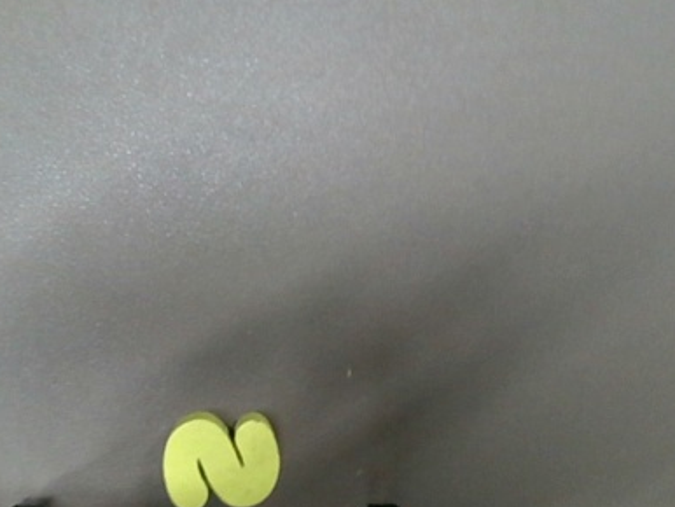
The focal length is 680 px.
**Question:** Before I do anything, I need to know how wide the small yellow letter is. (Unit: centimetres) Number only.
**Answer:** 1.7

